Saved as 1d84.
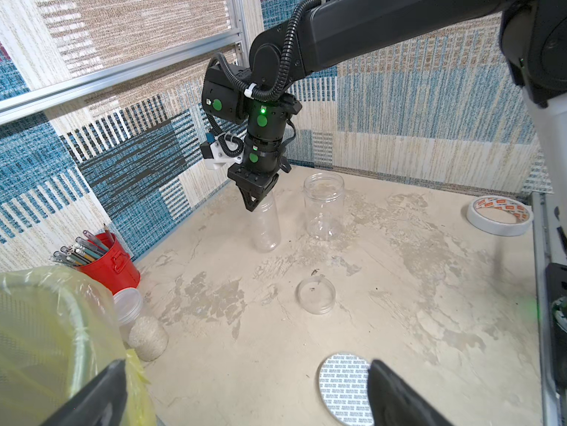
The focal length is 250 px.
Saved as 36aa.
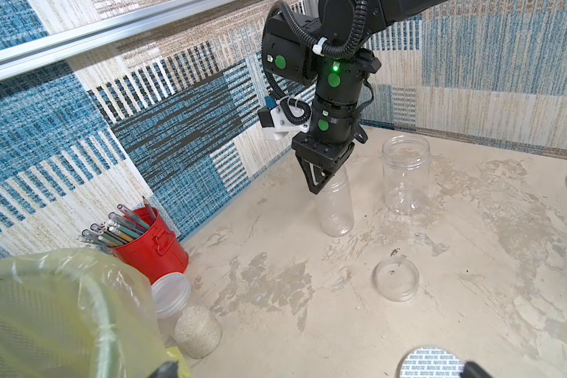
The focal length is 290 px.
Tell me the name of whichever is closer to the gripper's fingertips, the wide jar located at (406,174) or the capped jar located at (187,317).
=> The capped jar
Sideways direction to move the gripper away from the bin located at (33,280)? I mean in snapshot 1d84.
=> Right
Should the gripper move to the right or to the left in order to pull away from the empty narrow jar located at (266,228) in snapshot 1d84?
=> Left
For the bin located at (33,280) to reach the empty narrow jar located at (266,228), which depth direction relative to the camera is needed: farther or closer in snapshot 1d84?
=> Farther
